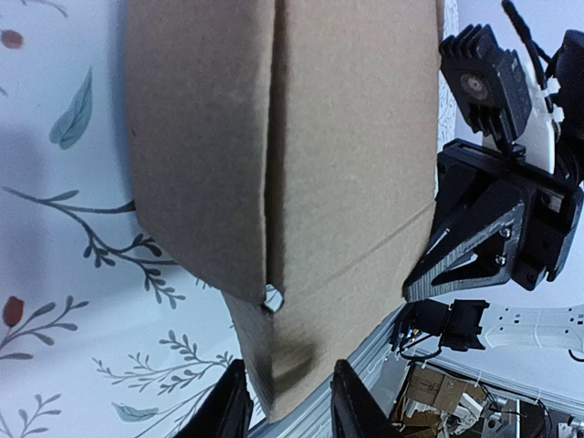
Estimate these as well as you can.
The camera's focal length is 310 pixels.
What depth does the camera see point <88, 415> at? That's 9.5 cm.
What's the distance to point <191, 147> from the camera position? The camera is 6.7 cm from point <191, 147>.
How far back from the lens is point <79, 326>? Looks like 9.1 cm.
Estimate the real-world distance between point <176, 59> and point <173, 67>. That's roughly 0.2 cm.
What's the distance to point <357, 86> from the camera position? Somewhere near 6.9 cm.
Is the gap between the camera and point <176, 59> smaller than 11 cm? yes
